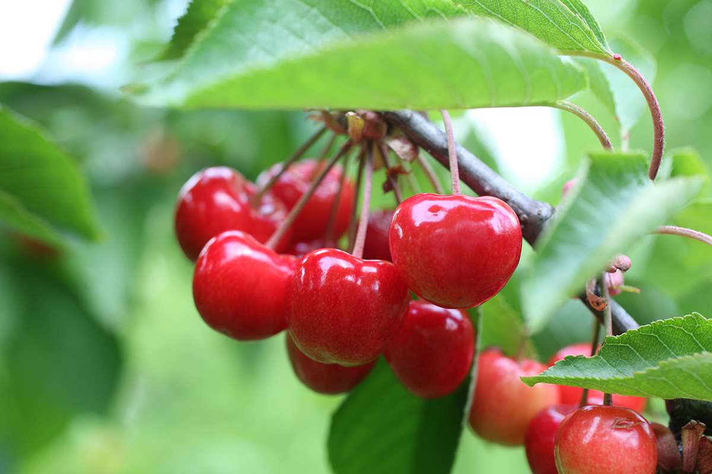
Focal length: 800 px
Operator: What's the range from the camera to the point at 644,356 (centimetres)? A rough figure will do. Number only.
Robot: 17
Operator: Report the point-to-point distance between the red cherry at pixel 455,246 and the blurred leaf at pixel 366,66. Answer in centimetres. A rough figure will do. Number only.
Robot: 5
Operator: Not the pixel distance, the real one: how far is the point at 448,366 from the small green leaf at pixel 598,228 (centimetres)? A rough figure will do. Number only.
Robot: 9
